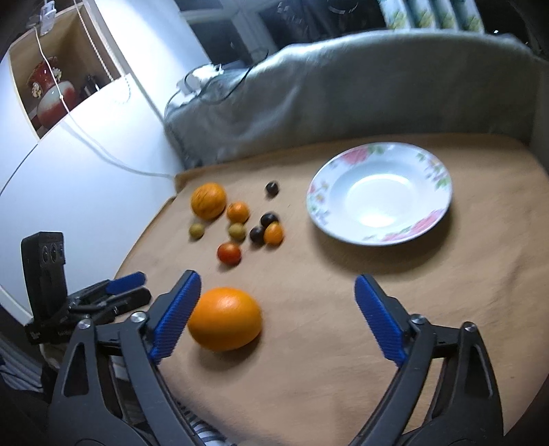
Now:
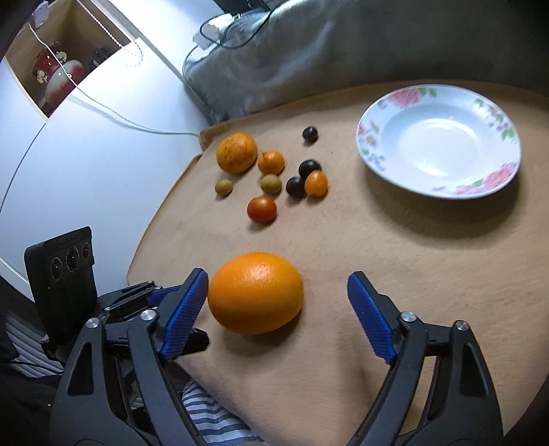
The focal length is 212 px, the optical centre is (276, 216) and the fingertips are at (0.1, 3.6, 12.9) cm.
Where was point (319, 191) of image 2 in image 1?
[275, 240]
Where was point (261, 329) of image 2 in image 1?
[230, 346]
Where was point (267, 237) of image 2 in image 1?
[232, 276]
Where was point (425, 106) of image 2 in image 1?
[371, 164]
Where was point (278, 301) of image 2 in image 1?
[243, 323]
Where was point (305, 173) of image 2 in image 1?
[265, 224]
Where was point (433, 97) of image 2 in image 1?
[380, 155]
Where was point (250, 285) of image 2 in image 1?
[221, 310]
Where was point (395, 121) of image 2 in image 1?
[343, 178]
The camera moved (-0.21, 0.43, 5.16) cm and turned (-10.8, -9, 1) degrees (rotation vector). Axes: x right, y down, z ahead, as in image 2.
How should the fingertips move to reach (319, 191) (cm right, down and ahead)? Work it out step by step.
Same point in image 1: (275, 240)
Lens distortion: small
With the camera's turn undone = (275, 240) rotated by (10.8, 9, -1) degrees = (309, 200)
Shift in x = 309 − 319 = -10 px
Pixels from centre = 309 − 276 = 33 px
Depth = (focal length × move right − pixels from centre × move ahead) ÷ shift = (212 × (-0.21) − 33 × 5.16) ÷ (-10) = (-44.52 − 170.28) ÷ (-10) = -214.8 ÷ (-10) = 21.5 cm
Right of the camera = (x − centre x) × depth ÷ focal length = (319 − 276) × 21.5 ÷ 212 = 4.4 cm
Down from the camera = (y − centre y) × depth ÷ focal length = (191 − 216) × 21.5 ÷ 212 = -2.5 cm
From the fingertips = (right, down, depth) − fingertips = (4.4, -2.5, 21.5) − (0.1, 3.6, 12.9) = (4.3, -6.1, 8.6) cm
Between the fingers? no
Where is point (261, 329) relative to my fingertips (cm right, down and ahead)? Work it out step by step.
Same point in image 1: (230, 346)
Lens distortion: too large to triangulate
Depth by eye ≈ 13.4 cm
Right of the camera ≈ -1.0 cm
Down from the camera ≈ 8.0 cm
From the fingertips = (right, down, depth) − fingertips = (-1.0, 8.0, 13.4) − (0.1, 3.6, 12.9) = (-1.1, 4.4, 0.5) cm
Between the fingers? no
